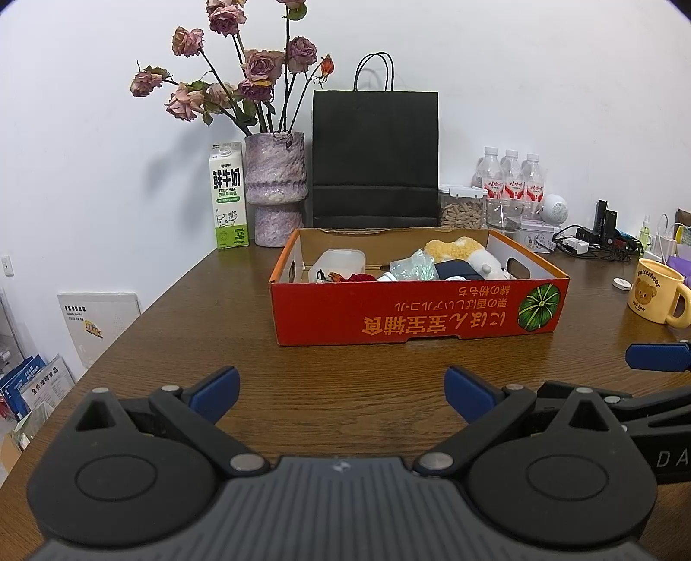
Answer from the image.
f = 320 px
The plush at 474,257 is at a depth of 448 mm.
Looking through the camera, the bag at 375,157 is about 606 mm away.
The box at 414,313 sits 312 mm from the camera.
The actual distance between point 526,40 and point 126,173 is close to 1154 mm.
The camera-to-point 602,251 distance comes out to 658 mm.
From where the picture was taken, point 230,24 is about 380 mm away.
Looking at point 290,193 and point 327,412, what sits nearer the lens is point 327,412.
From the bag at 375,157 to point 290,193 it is 187 mm.
